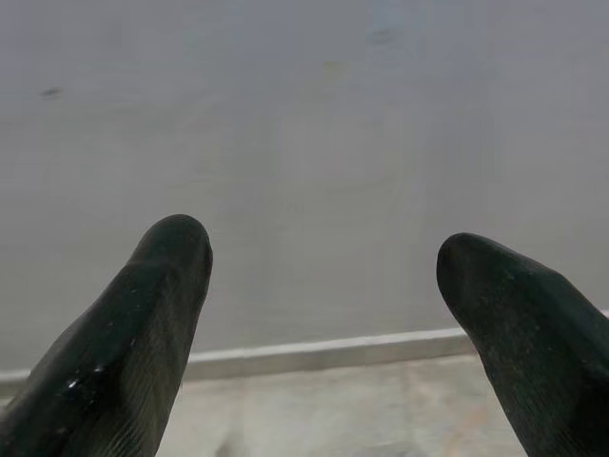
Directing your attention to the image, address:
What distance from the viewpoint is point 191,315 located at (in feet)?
0.279

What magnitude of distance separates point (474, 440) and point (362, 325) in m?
0.308

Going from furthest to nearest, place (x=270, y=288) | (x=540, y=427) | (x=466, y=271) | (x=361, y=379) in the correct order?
(x=361, y=379) → (x=270, y=288) → (x=466, y=271) → (x=540, y=427)

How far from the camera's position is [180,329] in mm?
76

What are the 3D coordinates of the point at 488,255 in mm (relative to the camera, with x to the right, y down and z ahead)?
(38, 6, 82)

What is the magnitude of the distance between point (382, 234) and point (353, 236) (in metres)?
0.052

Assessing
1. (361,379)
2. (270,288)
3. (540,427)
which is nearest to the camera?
(540,427)

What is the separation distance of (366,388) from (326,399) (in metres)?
0.090

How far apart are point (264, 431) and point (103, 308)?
0.829 metres

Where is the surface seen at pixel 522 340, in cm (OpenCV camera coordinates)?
(3.9, 2.0, 6.9)

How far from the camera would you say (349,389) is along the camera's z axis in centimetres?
83.5

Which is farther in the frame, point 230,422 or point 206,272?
point 230,422

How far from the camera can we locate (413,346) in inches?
33.27

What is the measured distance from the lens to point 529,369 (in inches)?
2.67

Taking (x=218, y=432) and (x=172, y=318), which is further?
(x=218, y=432)

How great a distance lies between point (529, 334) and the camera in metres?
0.067

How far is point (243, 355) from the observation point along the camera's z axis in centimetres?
82.0

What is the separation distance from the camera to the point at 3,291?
0.695 m

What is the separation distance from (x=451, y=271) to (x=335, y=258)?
0.616 metres

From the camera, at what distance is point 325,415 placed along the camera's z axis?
0.801m

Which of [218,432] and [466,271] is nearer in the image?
[466,271]

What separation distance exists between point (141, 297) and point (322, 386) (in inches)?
33.50

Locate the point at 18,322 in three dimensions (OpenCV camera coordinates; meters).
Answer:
(-0.553, 0.178, 0.733)
